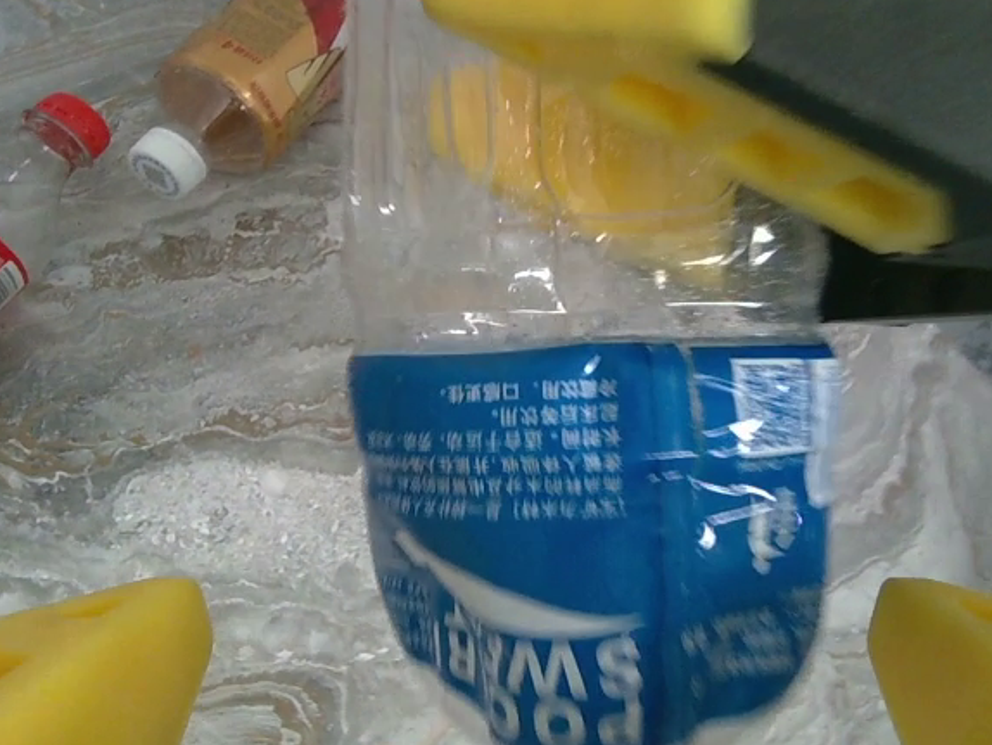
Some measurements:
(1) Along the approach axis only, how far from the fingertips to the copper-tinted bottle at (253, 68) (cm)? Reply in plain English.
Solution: The along-axis distance from the fingertips to the copper-tinted bottle at (253, 68) works out to 28.6 cm.
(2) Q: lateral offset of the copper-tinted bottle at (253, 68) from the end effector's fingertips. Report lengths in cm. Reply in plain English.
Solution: The left-right offset of the copper-tinted bottle at (253, 68) with respect to the end effector is 13.9 cm left.
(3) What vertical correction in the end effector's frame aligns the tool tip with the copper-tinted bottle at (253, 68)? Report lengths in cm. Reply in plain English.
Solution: In the gripper's own frame, the vertical correction needed to align with the copper-tinted bottle at (253, 68) is 6.0 cm up.
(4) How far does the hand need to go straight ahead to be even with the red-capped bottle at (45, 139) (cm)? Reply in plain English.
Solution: The fingertips would come level with the red-capped bottle at (45, 139) after a forward move of 24.9 cm.
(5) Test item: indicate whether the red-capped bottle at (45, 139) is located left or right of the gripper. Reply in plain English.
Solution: To bring the tool in line with the red-capped bottle at (45, 139), nudge it left.
